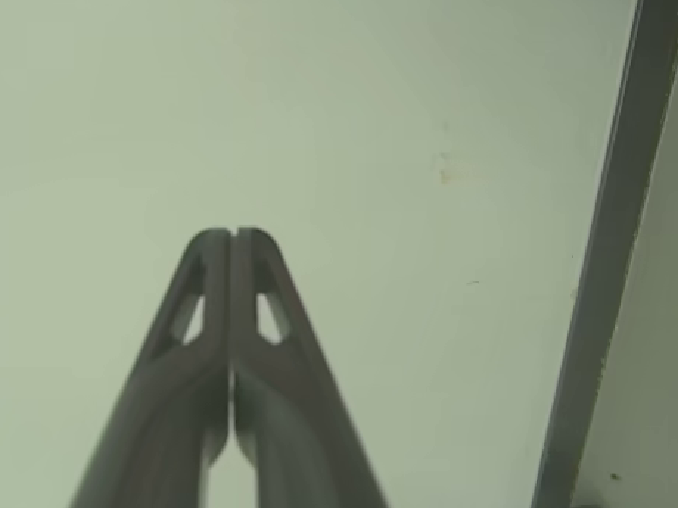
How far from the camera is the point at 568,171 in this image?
70.8 centimetres

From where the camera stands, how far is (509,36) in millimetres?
625

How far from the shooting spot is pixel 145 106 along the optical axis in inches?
22.55

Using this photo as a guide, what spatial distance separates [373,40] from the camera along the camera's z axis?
0.60 metres

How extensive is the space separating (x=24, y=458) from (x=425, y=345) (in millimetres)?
430

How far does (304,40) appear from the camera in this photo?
0.58 meters

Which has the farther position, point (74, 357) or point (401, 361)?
point (401, 361)

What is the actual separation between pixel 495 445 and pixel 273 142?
0.47 meters

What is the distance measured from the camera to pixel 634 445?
2.640 feet

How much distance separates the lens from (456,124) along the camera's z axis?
0.65 metres

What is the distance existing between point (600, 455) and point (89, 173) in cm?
65.3

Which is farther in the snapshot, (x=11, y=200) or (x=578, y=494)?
(x=578, y=494)

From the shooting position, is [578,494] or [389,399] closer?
[389,399]

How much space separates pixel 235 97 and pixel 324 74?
0.08 meters

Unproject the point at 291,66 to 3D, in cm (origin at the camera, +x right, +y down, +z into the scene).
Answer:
(-3.9, -15.5, 58.8)

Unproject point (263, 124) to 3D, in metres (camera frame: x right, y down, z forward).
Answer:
(-0.064, -0.111, 0.607)

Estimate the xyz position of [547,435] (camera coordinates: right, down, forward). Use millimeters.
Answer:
(244, 212, 882)

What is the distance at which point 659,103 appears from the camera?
0.69 m

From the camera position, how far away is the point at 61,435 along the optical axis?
712 mm

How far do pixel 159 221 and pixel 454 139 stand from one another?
274 mm

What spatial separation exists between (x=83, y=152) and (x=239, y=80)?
0.14 meters

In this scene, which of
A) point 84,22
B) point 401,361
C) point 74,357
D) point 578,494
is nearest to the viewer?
point 84,22

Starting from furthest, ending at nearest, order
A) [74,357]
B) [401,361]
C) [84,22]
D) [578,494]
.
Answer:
[578,494], [401,361], [74,357], [84,22]
